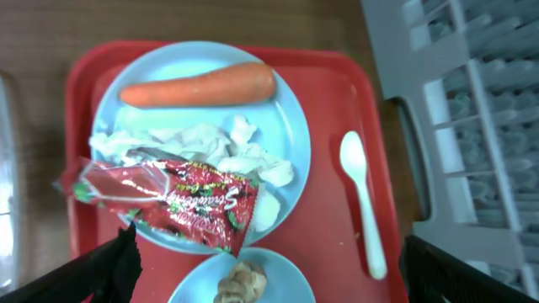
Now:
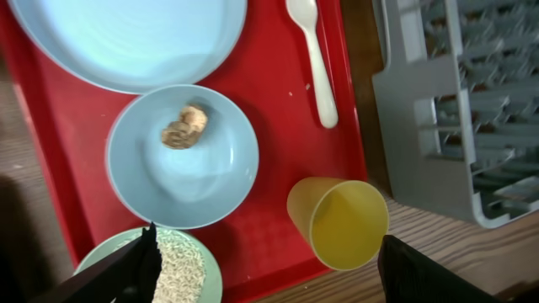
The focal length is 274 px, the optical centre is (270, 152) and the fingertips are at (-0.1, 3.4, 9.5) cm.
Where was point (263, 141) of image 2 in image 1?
[320, 297]
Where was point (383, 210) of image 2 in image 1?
out of view
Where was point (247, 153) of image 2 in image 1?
out of view
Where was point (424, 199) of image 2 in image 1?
out of view
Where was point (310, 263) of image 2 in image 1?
out of view
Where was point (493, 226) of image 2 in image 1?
out of view
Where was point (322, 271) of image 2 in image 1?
out of view
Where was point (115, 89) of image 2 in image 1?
[175, 248]
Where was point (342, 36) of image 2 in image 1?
[389, 184]
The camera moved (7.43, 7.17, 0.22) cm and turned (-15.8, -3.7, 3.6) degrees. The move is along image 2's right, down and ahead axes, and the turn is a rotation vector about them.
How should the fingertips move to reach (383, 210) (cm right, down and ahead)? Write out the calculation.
In image 1: out of view, so can't triangulate
Depth ≈ 23.6 cm
Right of the camera ≈ 9.9 cm
Down from the camera ≈ 5.0 cm
Offset = (right, down, depth) - fingertips = (9.9, 5.0, 23.6) - (-0.1, 3.4, 9.5) = (10.0, 1.6, 14.1) cm
If I closed now, would that point be between the fingertips? no
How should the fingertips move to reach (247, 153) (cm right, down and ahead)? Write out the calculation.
In image 1: out of view, so can't triangulate
Depth ≈ 26.5 cm
Right of the camera = (x - centre x) * depth / focal length = (247 - 270) * 26.5 / 274 = -2.2 cm
Down from the camera = (y - centre y) * depth / focal length = (153 - 152) * 26.5 / 274 = 0.1 cm
Offset = (right, down, depth) - fingertips = (-2.2, 0.1, 26.5) - (-0.1, 3.4, 9.5) = (-2.1, -3.3, 17.0) cm
If I closed now, would that point be between the fingertips? no
